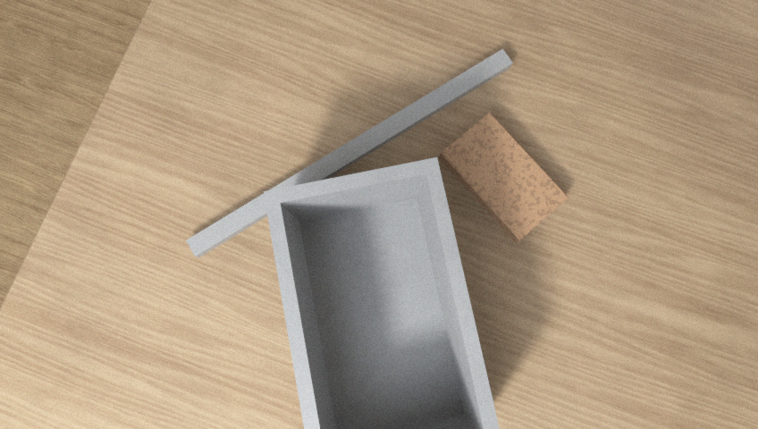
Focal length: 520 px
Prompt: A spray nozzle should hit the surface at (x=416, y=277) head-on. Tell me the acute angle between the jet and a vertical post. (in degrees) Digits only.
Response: 0

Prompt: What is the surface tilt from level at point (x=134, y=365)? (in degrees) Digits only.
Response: 0

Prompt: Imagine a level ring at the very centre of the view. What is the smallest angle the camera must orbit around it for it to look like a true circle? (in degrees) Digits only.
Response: 9

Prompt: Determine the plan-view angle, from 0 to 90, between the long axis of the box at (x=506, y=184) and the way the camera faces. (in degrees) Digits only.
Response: 41

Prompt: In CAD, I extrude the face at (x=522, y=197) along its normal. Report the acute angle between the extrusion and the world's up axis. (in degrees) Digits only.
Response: 0

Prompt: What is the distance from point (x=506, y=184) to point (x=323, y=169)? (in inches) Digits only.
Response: 4

